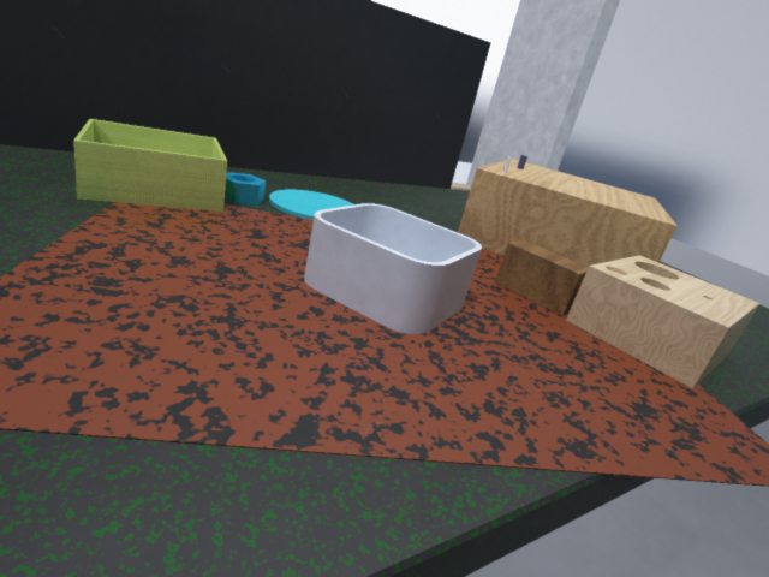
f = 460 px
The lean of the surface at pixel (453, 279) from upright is 0°.
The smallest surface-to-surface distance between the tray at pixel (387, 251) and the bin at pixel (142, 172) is 13.1 cm.
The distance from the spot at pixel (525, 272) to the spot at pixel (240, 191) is 27.6 cm.
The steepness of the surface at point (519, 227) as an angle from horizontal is 90°.
